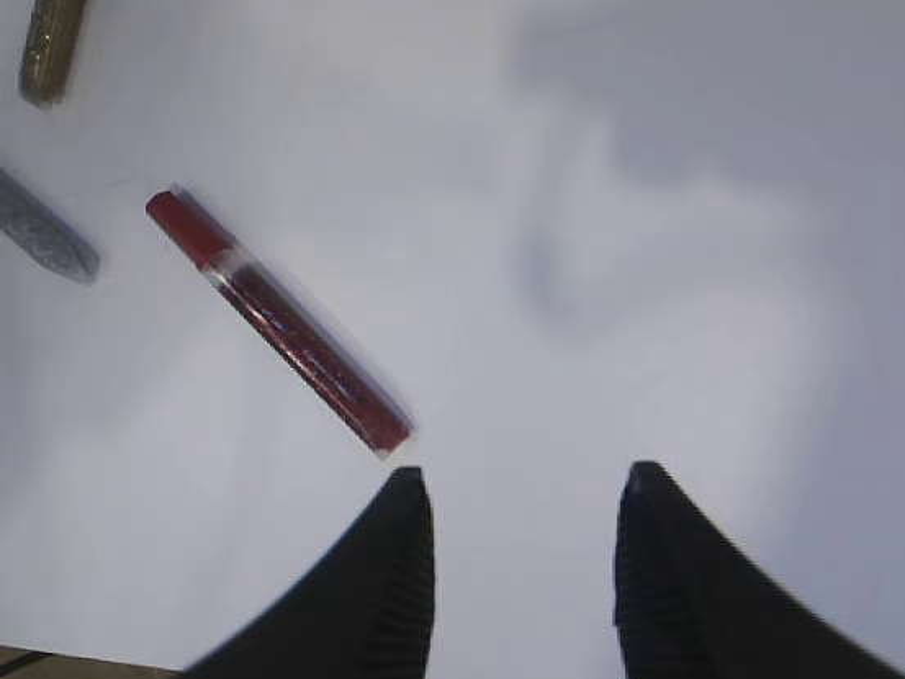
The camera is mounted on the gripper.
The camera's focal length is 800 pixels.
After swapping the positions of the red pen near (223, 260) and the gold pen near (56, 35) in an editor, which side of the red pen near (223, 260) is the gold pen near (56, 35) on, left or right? right
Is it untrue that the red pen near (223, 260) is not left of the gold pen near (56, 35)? no
